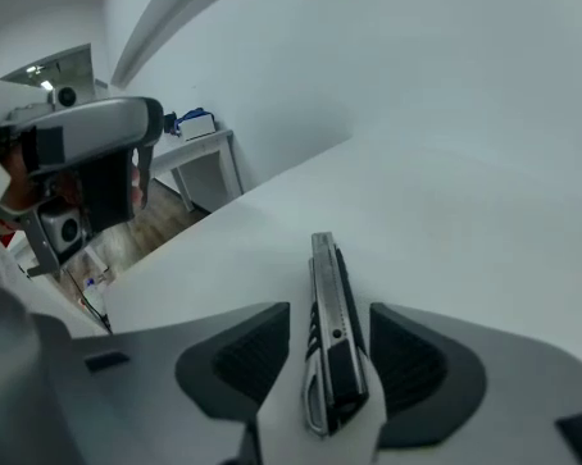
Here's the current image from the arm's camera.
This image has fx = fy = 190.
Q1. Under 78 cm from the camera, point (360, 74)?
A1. yes

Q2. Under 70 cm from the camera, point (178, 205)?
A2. no

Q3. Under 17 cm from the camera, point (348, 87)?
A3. no

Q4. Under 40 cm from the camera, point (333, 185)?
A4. yes

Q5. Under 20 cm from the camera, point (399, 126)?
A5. no

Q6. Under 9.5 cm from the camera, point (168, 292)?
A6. no

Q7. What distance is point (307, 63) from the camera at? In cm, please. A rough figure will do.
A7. 42

